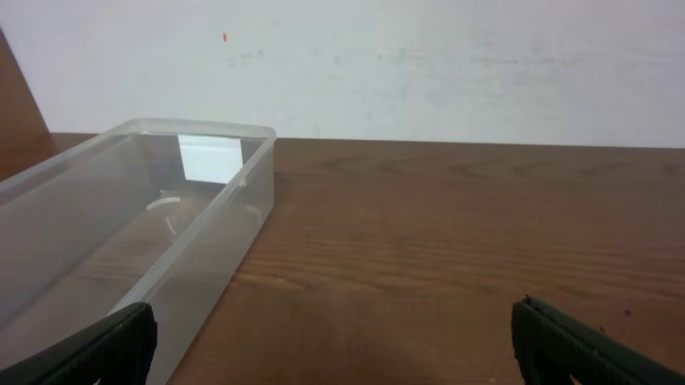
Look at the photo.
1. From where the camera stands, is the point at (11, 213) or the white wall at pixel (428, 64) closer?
point at (11, 213)
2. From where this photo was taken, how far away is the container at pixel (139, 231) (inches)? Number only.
15.1
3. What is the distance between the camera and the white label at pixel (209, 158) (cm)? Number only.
42.3
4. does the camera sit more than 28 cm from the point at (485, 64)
yes
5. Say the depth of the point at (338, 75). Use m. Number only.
0.554
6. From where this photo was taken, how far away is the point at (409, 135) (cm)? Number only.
60.3
